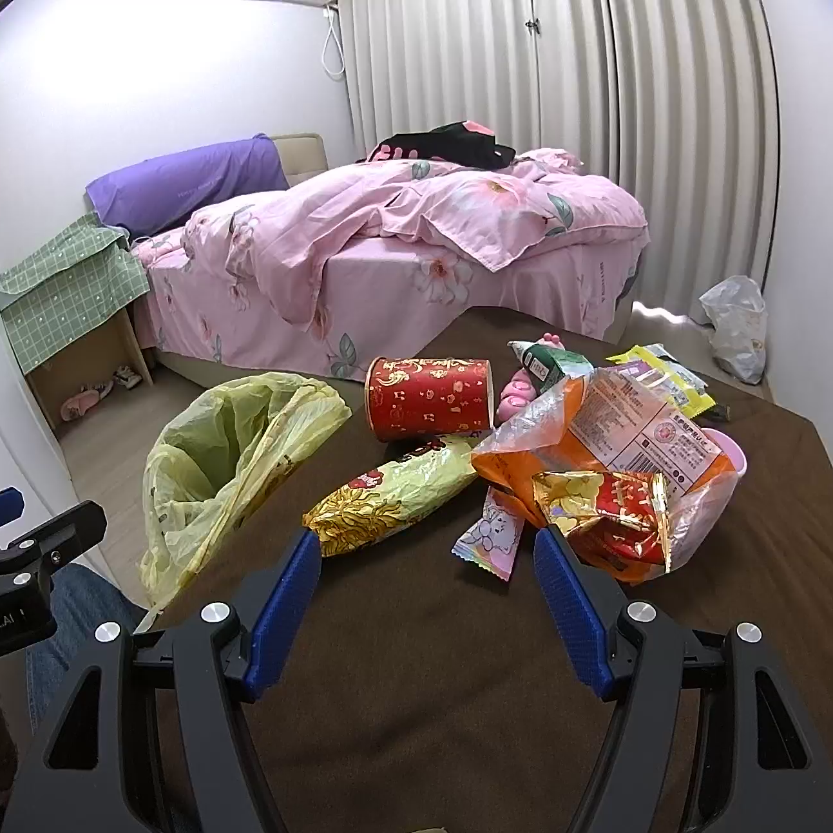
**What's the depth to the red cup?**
I'd say 27.2 cm.

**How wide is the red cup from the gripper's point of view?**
Maybe 5.4 cm.

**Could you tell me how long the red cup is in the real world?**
Roughly 8.9 cm at its longest.

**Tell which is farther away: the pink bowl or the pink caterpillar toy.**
Looks like the pink caterpillar toy.

